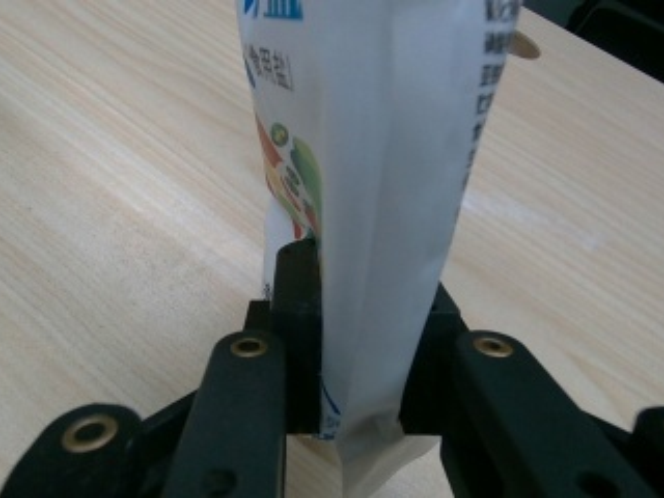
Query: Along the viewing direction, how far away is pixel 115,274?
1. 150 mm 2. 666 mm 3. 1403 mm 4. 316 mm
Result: 1
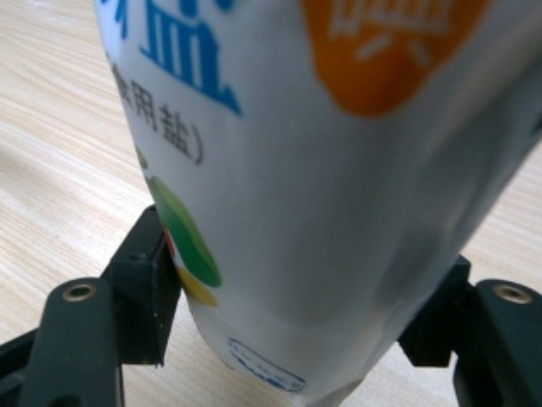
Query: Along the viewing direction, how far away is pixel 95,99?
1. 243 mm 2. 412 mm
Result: 1
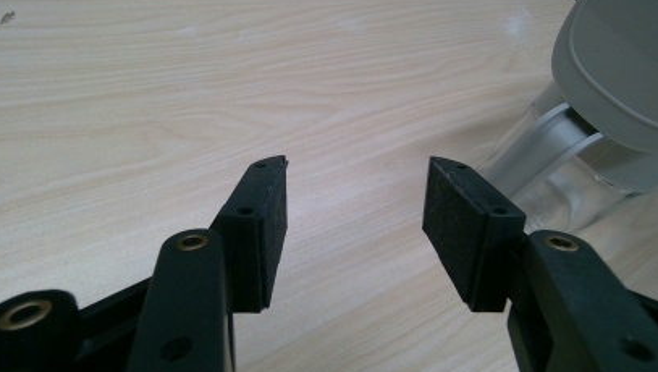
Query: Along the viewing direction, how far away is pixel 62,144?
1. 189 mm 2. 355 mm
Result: 1
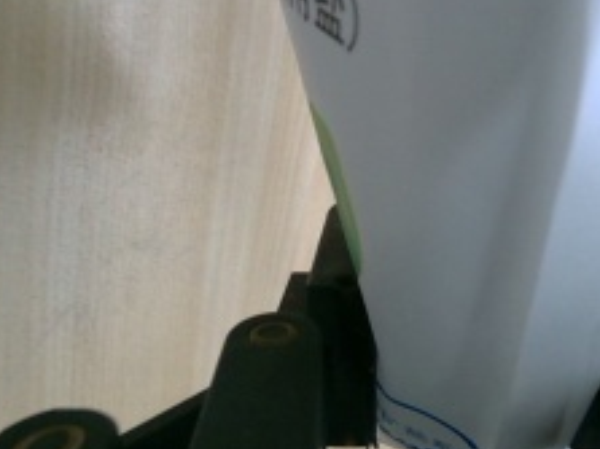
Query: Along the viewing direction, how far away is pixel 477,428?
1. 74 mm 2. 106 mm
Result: 1
